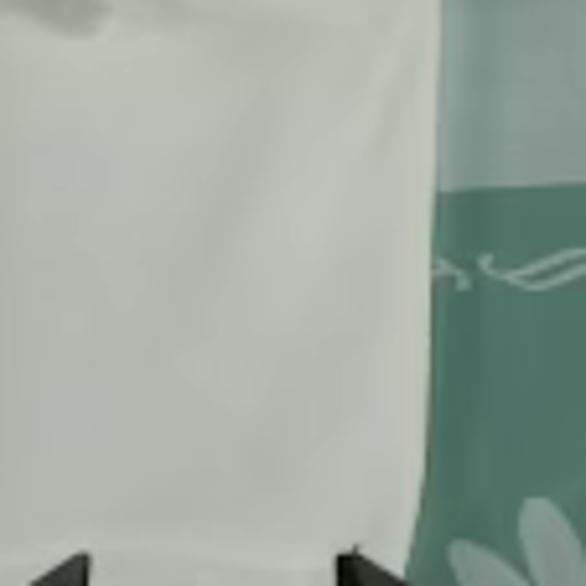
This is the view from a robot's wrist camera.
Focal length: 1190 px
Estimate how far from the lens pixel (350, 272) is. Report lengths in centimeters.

29.6 cm

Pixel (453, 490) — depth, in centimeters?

30.5 cm

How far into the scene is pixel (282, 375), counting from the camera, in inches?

12.2 in

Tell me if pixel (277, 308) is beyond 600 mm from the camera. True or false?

false

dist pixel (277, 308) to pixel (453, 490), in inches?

2.5 in

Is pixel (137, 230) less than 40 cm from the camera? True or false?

true

